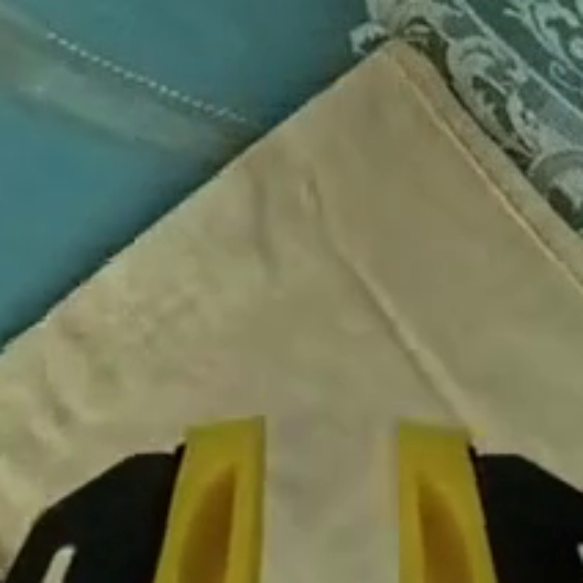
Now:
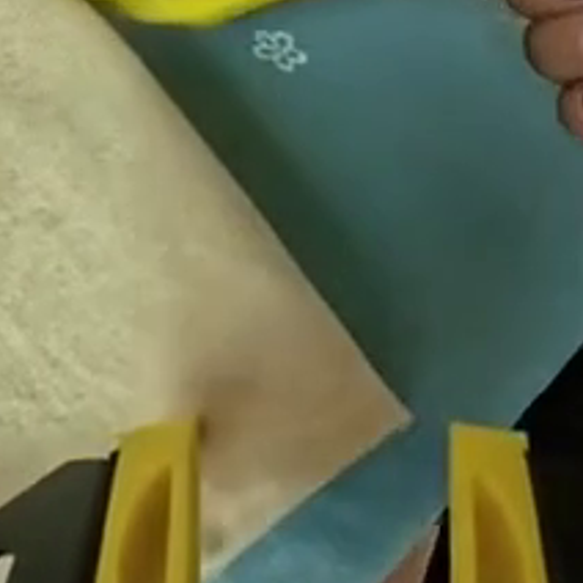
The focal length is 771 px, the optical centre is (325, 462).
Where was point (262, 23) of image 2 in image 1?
hidden
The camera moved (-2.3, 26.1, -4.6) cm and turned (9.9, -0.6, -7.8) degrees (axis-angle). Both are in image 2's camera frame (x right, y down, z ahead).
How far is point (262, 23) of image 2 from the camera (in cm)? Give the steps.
Match in image 1: hidden, so can't triangulate
Estimated depth ≈ 31.3 cm
